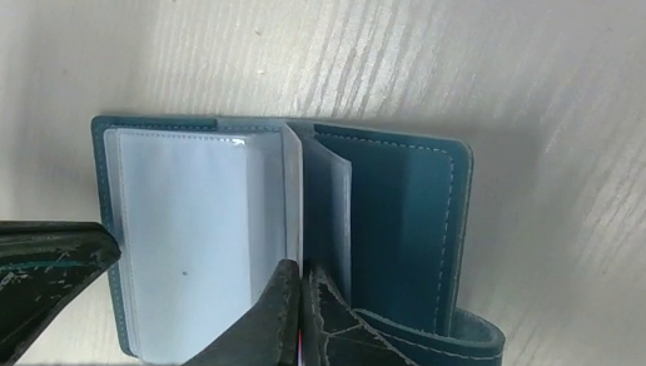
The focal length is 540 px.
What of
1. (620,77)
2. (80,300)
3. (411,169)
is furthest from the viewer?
(80,300)

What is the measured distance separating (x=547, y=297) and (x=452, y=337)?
0.100 feet

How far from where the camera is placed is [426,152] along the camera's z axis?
16.3 centimetres

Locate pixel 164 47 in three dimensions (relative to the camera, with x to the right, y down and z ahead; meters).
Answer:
(-0.056, -0.048, 0.193)

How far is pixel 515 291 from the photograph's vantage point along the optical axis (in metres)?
0.164

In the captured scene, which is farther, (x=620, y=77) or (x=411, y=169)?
(x=411, y=169)

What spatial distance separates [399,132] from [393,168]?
0.44 inches

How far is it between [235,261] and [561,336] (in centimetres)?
10.6

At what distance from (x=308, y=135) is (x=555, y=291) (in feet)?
0.289

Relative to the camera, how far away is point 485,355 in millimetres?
156

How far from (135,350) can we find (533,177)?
0.168 meters

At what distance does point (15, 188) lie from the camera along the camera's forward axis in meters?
0.238

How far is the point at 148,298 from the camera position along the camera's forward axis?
0.678ft

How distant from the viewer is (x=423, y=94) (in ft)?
0.533

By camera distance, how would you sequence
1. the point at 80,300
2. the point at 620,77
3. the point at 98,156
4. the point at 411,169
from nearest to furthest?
the point at 620,77, the point at 411,169, the point at 98,156, the point at 80,300

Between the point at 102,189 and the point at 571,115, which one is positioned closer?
the point at 571,115

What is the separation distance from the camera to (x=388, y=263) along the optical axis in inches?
6.69

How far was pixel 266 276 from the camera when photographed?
0.598ft

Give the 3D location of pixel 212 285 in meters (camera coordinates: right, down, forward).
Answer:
(-0.040, 0.037, 0.192)

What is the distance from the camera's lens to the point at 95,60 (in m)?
0.206

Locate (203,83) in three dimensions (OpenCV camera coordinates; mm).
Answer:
(-42, -35, 190)

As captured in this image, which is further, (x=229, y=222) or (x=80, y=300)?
(x=80, y=300)
